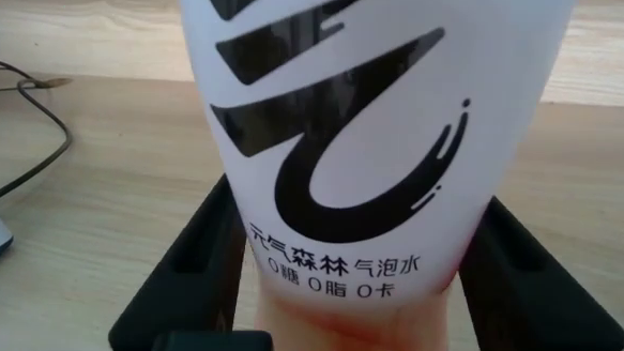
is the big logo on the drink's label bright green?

No, the big logo on the label is black.

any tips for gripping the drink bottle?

Grip it gently and keep it upright.

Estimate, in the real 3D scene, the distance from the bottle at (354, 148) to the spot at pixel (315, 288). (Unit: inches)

1.5 inches

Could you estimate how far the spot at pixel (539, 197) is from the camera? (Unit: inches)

10.3 inches

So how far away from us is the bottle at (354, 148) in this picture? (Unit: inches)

2.2 inches

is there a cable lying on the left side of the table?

Yes, a thin dark cable curves along the left side.

